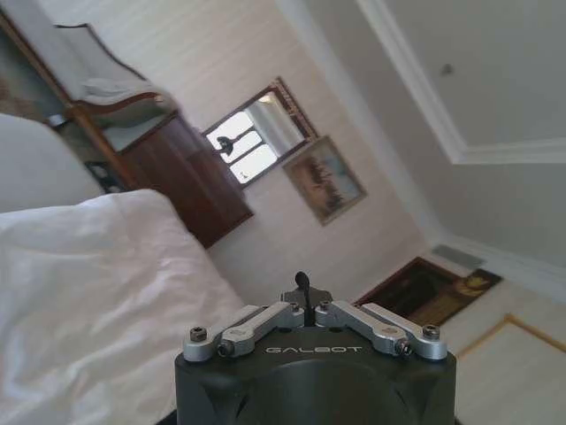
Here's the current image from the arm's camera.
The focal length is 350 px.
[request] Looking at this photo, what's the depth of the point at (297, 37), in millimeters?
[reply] 3525 mm
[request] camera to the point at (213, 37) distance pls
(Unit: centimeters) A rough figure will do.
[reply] 342 cm
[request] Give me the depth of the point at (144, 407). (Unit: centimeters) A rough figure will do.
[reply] 63 cm
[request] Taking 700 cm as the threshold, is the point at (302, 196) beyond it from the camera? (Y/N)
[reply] N
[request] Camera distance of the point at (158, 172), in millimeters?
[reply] 3072 mm
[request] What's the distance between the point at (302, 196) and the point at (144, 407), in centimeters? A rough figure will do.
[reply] 322 cm
